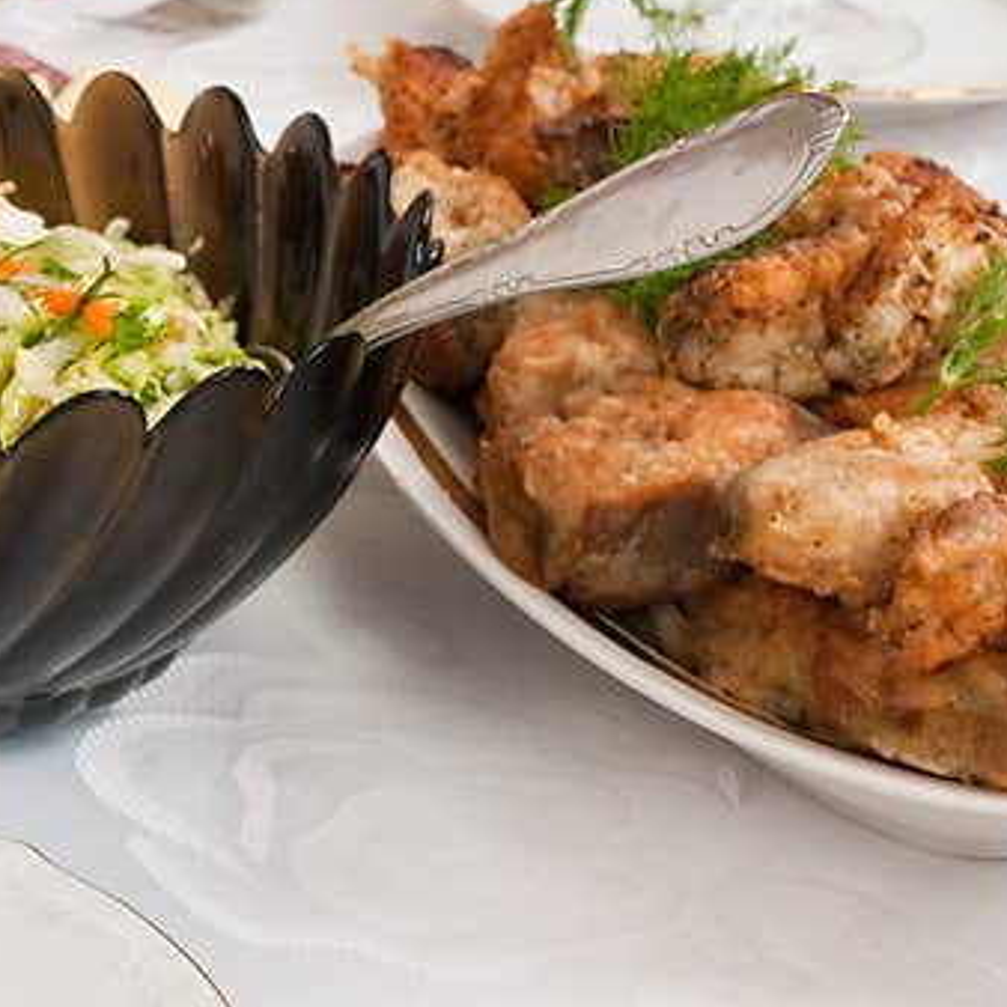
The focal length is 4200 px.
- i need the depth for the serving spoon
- The serving spoon sits 0.629 metres from the camera.
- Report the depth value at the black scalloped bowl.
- In this image, the depth of the black scalloped bowl is roughly 0.599 metres.
